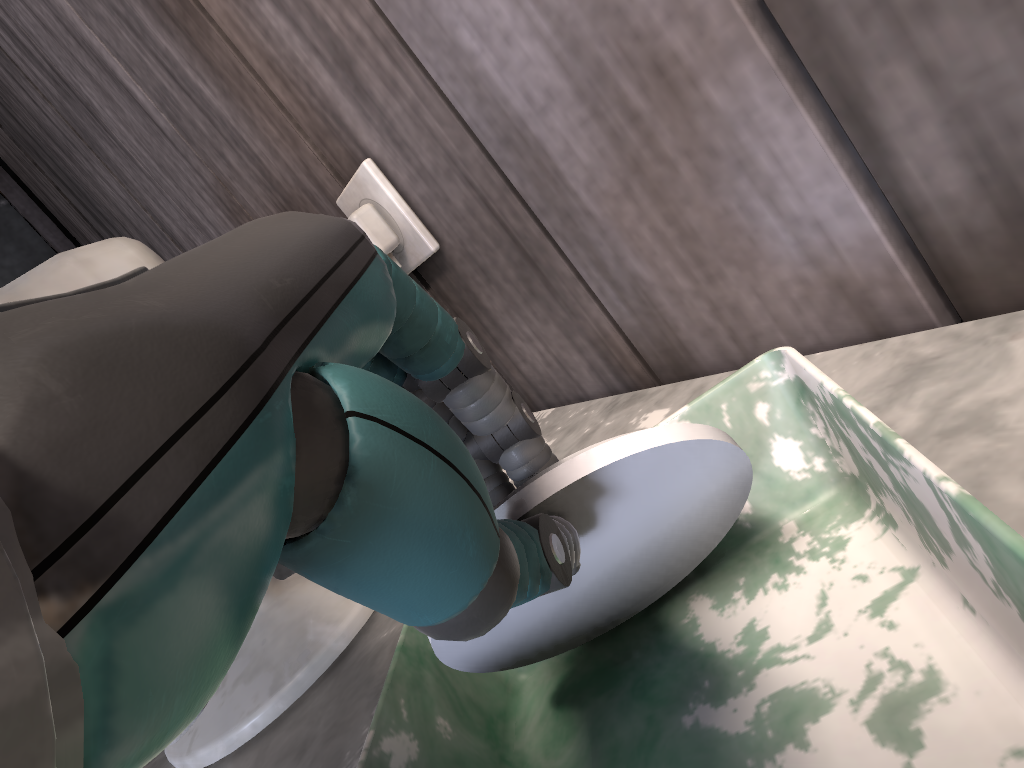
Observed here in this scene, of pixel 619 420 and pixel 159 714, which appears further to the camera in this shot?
pixel 619 420

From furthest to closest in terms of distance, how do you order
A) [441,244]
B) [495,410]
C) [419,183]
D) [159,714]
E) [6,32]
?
[6,32] > [441,244] > [419,183] > [495,410] > [159,714]

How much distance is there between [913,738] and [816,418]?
10.8cm

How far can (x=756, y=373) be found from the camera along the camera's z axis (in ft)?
0.812

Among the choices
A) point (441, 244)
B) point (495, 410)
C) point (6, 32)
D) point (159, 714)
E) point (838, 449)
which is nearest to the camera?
point (159, 714)

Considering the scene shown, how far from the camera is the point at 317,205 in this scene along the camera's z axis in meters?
0.639

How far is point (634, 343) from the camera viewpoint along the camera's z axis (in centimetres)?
46.3

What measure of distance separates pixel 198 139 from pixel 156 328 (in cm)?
74.9

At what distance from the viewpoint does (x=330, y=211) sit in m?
0.630

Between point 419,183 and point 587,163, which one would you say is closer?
point 587,163

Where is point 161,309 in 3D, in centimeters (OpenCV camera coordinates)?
(-3.8, -0.8, 7.6)

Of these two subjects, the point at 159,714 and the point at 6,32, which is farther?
the point at 6,32

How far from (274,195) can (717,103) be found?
0.500 meters

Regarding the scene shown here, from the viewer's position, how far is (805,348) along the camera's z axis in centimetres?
36.8

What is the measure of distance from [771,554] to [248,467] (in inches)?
8.69

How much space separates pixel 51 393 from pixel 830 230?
0.318m

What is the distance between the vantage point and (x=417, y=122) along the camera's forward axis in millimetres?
463

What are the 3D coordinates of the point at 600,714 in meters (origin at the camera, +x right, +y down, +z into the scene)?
(0.030, 0.113, 0.241)

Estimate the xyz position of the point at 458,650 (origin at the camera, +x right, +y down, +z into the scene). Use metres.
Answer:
(-0.016, 0.079, 0.210)

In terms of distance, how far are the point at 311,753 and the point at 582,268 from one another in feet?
1.027

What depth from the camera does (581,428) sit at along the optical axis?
19.66 inches

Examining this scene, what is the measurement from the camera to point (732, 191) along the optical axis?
1.096 feet

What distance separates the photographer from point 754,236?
34.3 cm
